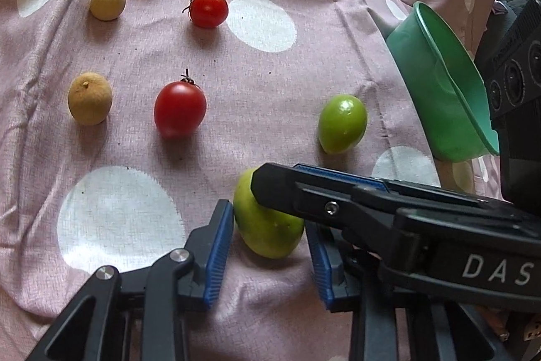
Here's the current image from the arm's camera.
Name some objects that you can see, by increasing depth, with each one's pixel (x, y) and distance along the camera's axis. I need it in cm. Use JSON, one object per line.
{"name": "red tomato", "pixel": [180, 107], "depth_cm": 11.9}
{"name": "green plastic bucket", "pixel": [448, 92], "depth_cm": 17.9}

